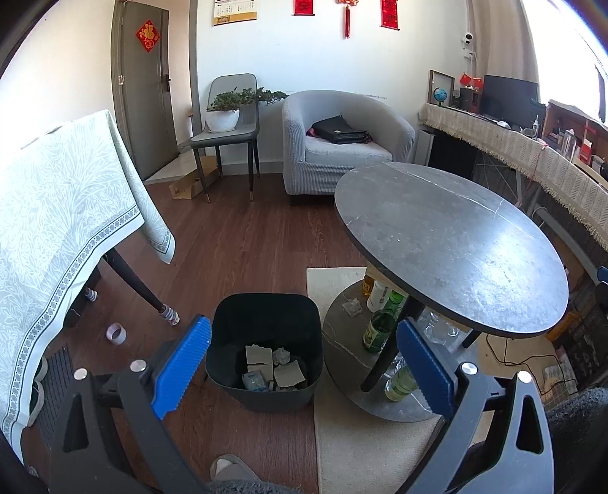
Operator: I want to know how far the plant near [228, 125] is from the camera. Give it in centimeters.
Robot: 126.0 cm
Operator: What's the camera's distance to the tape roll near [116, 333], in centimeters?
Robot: 64.9 cm
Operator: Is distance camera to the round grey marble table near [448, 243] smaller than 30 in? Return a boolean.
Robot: True
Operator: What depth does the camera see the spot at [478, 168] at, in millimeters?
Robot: 1403 mm
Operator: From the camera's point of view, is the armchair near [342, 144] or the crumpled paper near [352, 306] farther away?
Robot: The armchair
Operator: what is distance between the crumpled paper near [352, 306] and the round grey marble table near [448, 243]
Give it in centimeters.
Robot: 43.7 cm
